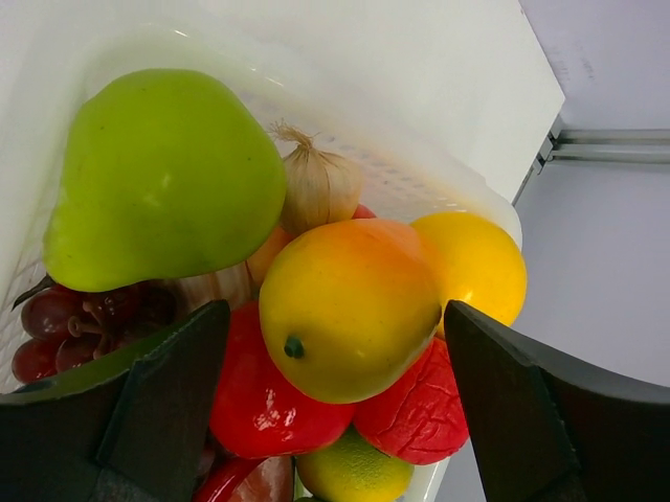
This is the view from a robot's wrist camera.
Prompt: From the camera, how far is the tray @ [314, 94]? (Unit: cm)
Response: The tray @ [314, 94] sits about 15.9 cm away.

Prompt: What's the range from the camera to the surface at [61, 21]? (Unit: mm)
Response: The depth is 113 mm.

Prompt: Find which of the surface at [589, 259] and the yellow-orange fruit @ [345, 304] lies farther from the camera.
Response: The surface at [589, 259].

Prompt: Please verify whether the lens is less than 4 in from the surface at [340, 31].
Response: No.

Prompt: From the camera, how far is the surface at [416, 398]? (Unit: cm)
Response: Around 18.7 cm.

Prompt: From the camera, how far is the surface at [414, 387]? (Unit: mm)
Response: Around 188 mm.

